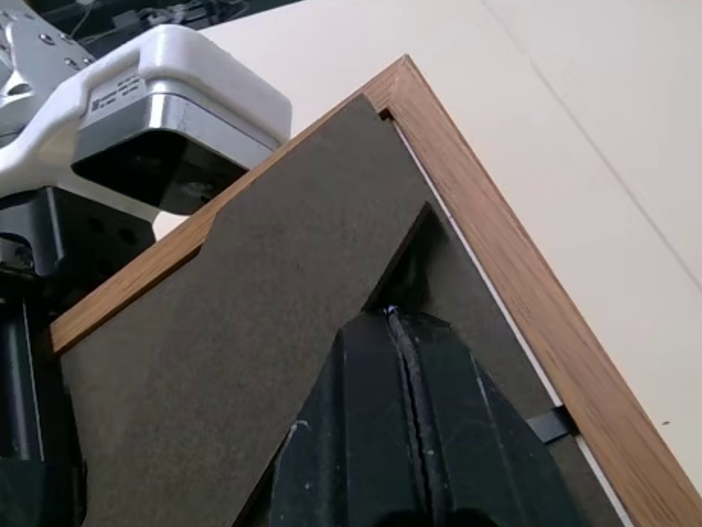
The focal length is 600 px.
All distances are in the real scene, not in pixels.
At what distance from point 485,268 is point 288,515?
57 mm

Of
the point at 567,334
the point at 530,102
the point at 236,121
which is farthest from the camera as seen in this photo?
the point at 530,102

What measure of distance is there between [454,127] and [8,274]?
0.369 ft

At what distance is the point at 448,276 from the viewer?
10.6 cm

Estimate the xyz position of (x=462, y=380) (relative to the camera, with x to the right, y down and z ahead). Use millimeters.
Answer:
(15, 15, 79)

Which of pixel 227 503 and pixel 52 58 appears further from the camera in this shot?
pixel 52 58

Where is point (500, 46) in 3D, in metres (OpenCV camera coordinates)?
(0.113, -0.165, 0.461)

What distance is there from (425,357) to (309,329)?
30 mm

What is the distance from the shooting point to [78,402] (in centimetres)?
13.4

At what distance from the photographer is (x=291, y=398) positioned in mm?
102

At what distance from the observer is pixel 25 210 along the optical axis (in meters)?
0.157

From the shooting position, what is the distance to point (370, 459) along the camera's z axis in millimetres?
63

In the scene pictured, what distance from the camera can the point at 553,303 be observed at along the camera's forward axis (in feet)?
0.317

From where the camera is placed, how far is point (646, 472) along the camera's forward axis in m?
0.082

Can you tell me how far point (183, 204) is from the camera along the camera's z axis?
0.165 meters

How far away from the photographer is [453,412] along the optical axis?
0.072m

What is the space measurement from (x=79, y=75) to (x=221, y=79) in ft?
0.129

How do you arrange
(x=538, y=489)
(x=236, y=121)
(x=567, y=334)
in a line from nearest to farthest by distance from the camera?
(x=538, y=489) → (x=567, y=334) → (x=236, y=121)

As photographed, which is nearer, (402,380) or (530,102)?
(402,380)

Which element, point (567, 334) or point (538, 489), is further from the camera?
point (567, 334)

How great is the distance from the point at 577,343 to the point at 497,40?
0.427m

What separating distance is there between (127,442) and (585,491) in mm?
86

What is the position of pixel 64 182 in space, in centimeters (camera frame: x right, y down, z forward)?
(-7.7, -2.2, 15.9)
